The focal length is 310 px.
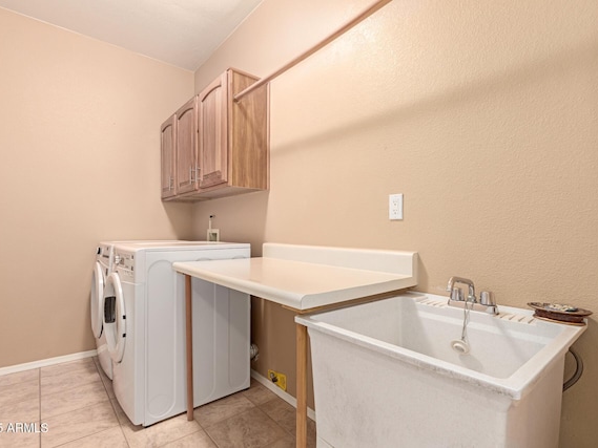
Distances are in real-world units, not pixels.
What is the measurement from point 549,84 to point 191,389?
202 cm

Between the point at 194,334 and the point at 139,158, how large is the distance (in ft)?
6.06

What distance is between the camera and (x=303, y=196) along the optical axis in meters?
1.82

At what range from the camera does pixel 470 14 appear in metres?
1.10

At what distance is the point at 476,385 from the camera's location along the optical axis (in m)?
0.53

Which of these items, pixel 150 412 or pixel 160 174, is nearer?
pixel 150 412

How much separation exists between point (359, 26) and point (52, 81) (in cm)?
242

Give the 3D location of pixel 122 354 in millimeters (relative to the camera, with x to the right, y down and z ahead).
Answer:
(-943, 698, 1712)

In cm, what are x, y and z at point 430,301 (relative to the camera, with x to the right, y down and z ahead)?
(49, 29, 115)

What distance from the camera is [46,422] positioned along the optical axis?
67.2 inches

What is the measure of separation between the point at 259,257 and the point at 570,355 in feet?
5.28

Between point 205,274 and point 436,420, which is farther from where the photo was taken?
point 205,274

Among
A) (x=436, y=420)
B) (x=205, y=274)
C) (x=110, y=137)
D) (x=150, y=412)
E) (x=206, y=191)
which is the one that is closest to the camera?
(x=436, y=420)

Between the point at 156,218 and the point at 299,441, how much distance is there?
8.37 feet

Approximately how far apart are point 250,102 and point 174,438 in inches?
75.1

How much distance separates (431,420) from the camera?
0.61 meters

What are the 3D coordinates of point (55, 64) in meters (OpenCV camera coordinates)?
(-1.89, -1.24, 2.50)

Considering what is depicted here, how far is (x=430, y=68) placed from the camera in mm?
1218

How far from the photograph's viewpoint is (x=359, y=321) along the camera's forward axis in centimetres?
105

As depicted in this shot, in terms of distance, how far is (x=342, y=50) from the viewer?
159 cm

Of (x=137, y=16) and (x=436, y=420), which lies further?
(x=137, y=16)

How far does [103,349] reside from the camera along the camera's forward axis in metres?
2.10

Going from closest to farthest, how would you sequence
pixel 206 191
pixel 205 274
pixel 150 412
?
pixel 205 274, pixel 150 412, pixel 206 191
